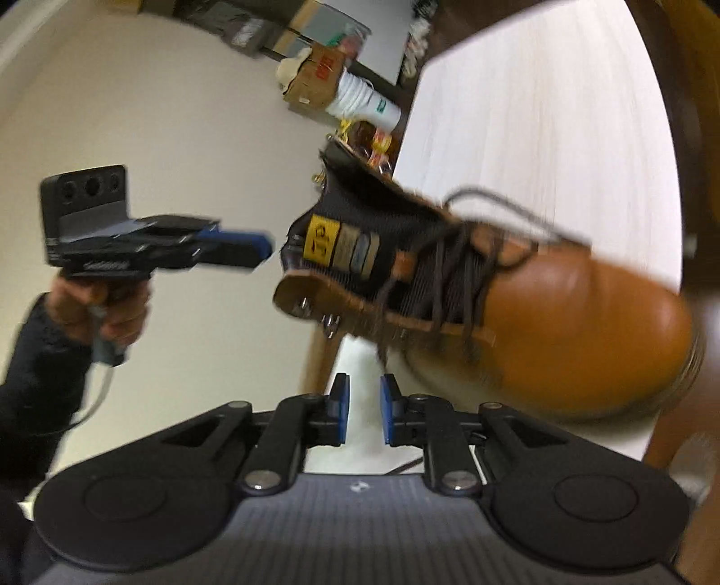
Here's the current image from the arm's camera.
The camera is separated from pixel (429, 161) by 0.43 m.
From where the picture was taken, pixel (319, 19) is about 1.61 m away.
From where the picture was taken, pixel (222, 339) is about 1.57 m away.
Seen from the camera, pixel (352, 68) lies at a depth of 1.70 m.
